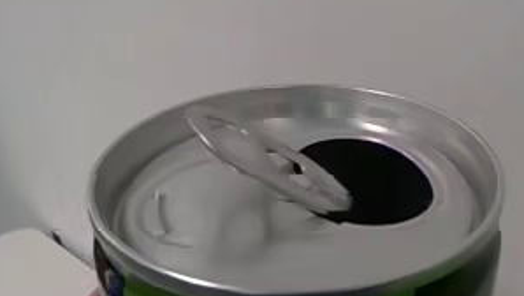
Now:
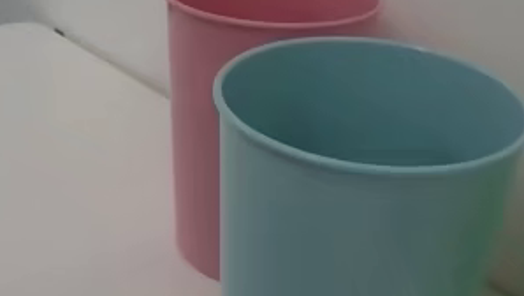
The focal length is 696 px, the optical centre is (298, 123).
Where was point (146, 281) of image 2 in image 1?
out of view
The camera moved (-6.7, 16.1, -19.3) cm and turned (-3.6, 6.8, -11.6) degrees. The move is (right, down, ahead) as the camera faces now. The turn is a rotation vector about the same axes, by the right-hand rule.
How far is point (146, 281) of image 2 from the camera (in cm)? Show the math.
Same point in image 1: out of view, so can't triangulate
Depth ≈ 54.0 cm
